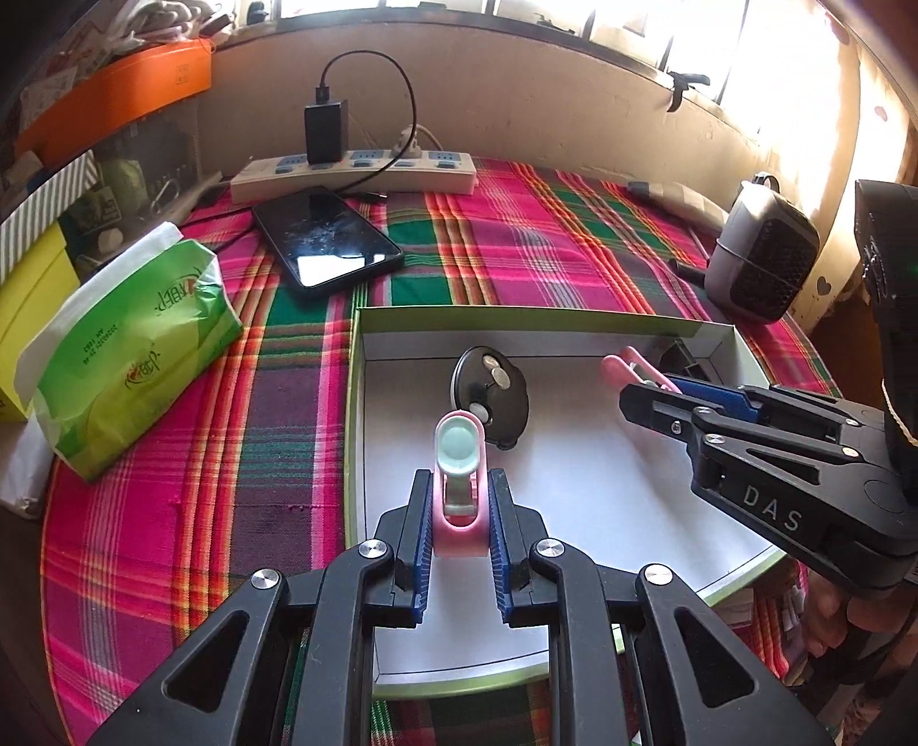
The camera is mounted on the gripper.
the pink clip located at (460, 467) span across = 1.7 cm
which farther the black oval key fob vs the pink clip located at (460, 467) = the black oval key fob
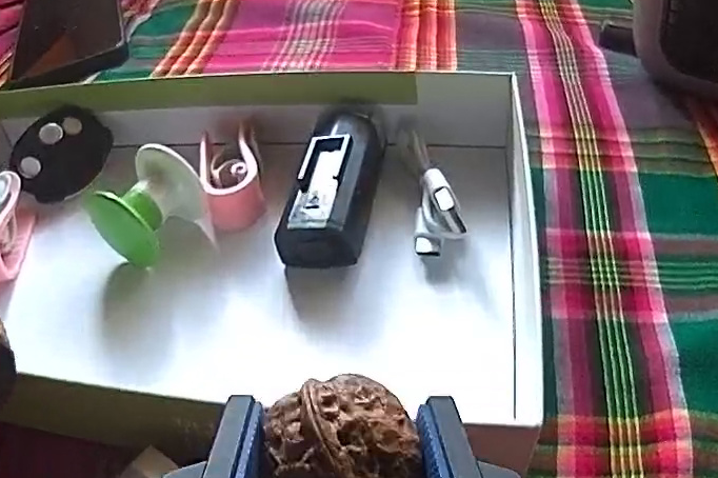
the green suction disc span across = 2.9 cm
